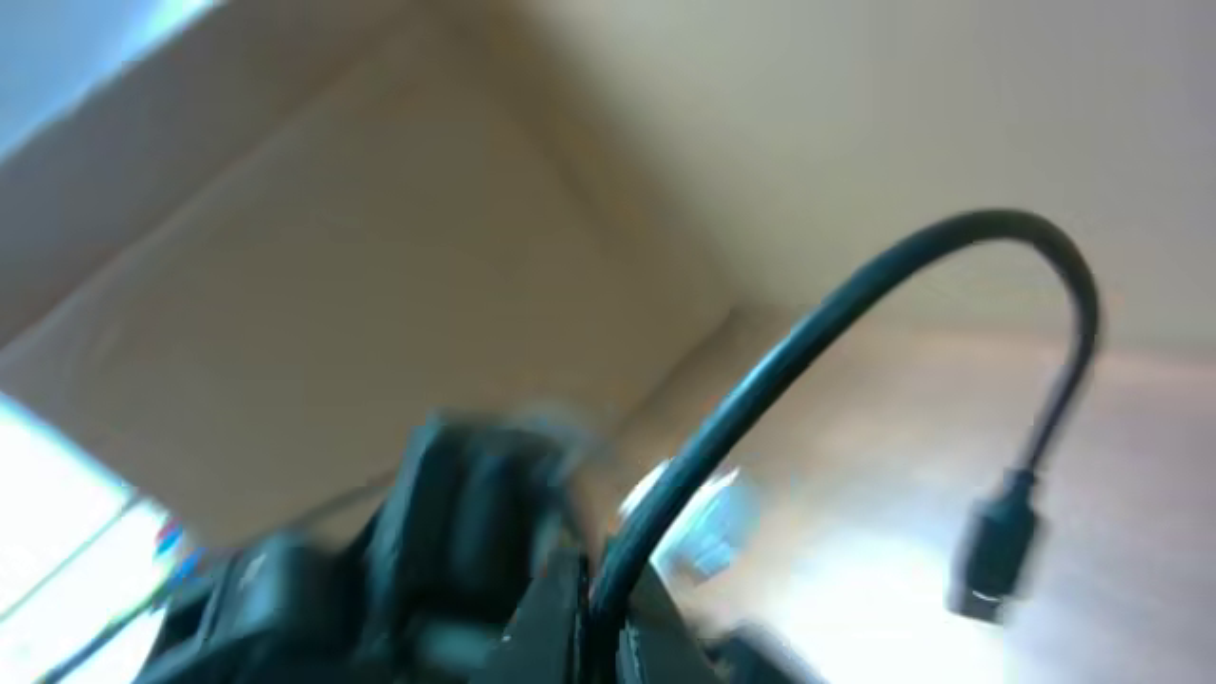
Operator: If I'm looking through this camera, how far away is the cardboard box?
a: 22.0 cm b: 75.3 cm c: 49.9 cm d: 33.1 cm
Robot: b: 75.3 cm
